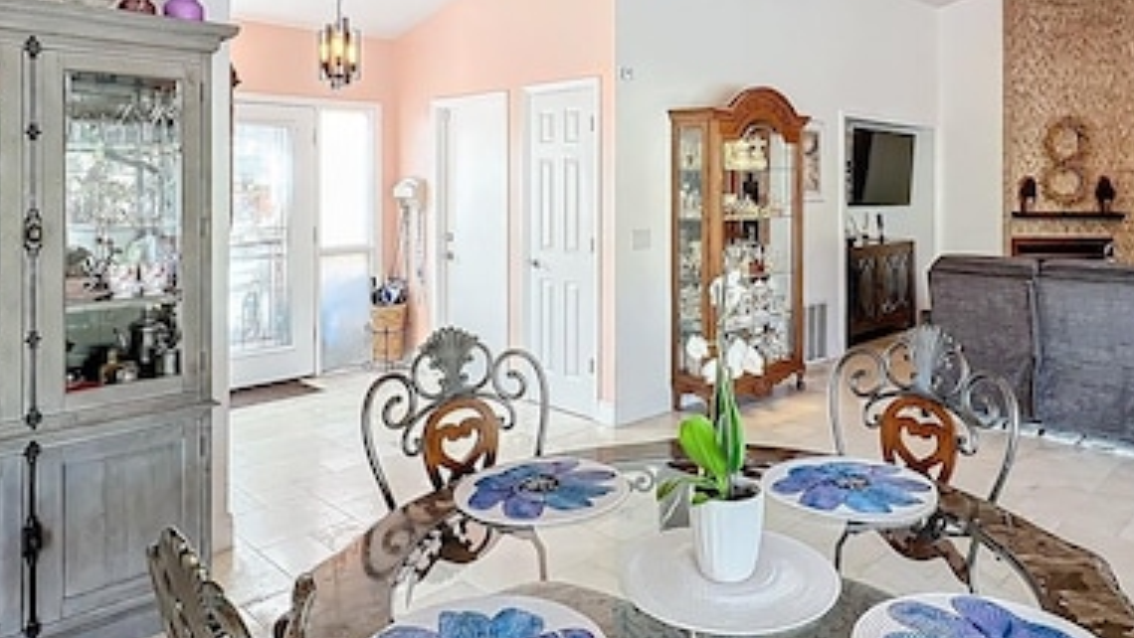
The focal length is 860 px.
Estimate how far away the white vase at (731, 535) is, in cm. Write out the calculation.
Edge pixels: (738, 491), (738, 584)
True size: about 16.7 cm
Size in pixels = 584 - 491 = 93 px
Depth = focal length * true size / size in pixels = 860 * 16.7 / 93 = 154.4 cm
